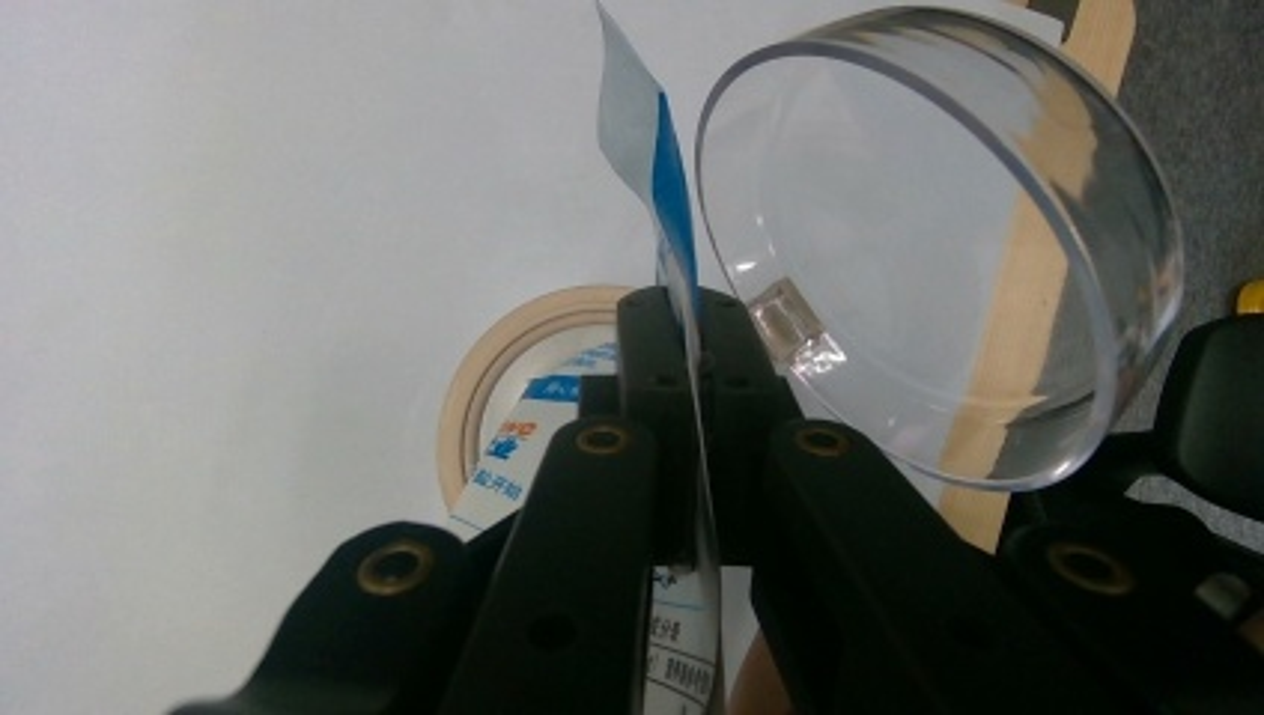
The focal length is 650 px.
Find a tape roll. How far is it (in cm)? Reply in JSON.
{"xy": [576, 308], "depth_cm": 15.7}
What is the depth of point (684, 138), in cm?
26.0
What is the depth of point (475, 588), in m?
0.064
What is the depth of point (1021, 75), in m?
0.073
